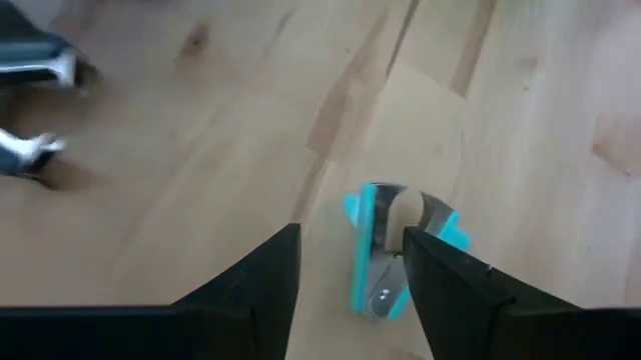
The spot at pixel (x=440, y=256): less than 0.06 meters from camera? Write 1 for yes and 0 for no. 0
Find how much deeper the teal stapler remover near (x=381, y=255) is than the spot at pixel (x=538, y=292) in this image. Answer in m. 0.078 meters.
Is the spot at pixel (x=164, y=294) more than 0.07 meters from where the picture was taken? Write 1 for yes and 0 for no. 1
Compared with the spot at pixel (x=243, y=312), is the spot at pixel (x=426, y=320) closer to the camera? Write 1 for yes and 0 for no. 0
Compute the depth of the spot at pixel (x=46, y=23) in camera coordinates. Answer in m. 0.136 meters.
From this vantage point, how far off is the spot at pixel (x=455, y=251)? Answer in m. 0.084 meters.
